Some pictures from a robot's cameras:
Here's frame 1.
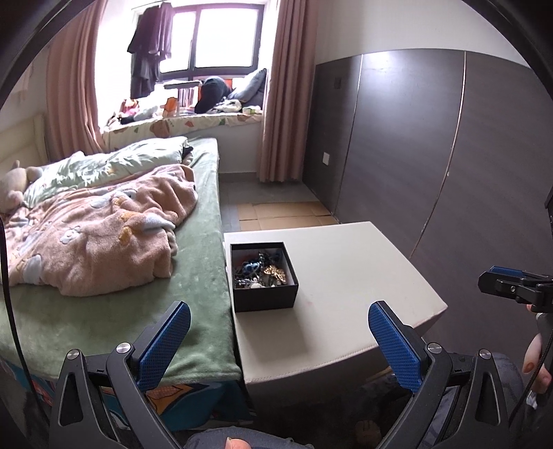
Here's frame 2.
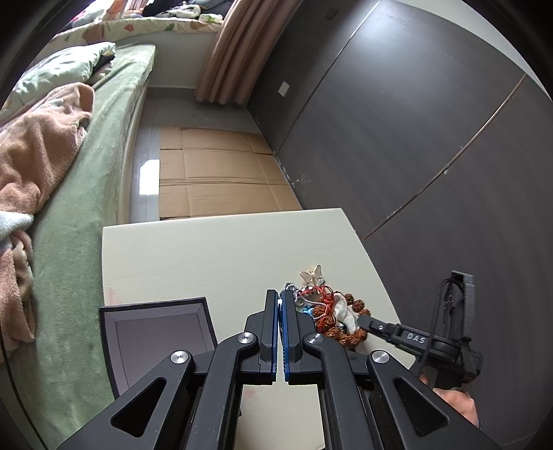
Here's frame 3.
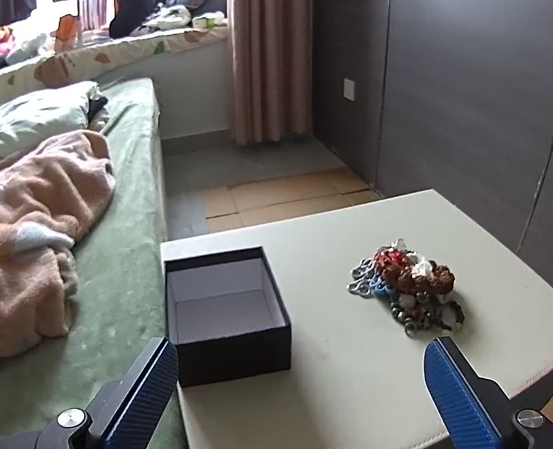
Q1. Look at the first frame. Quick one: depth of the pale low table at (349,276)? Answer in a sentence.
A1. The distance between the lens and the pale low table at (349,276) is 43.6 cm.

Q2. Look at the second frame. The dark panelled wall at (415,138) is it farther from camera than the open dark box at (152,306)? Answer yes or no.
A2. yes

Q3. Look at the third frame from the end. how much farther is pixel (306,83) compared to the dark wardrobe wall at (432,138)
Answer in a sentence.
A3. Compared with the dark wardrobe wall at (432,138), pixel (306,83) is farther from the lens by 79.7 cm.

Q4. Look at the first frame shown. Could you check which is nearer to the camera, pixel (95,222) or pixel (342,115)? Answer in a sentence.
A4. Checking pixel (95,222) against pixel (342,115), the one with less depth is pixel (95,222).

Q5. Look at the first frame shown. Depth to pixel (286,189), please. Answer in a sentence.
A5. From where the picture was taken, pixel (286,189) is about 190.6 cm away.

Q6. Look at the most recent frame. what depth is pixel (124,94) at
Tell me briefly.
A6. Pixel (124,94) appears at a camera distance of 132.5 cm.

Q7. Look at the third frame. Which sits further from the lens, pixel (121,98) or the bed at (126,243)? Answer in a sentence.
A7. Of the bed at (126,243) and pixel (121,98), the one sitting further away is pixel (121,98).

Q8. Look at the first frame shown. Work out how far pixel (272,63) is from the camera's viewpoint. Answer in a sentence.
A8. By my estimate, pixel (272,63) is 124.0 cm from the camera.

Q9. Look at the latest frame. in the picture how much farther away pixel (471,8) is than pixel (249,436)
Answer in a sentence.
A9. The depth offset of pixel (471,8) relative to pixel (249,436) is 50.8 cm.

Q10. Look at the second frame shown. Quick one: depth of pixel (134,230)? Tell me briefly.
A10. The depth of pixel (134,230) is 23.5 cm.

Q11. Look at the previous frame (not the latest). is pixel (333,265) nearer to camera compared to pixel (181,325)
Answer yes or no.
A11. no

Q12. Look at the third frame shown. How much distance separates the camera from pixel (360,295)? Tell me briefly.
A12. The z-distance from the camera to pixel (360,295) is 40.5 cm.

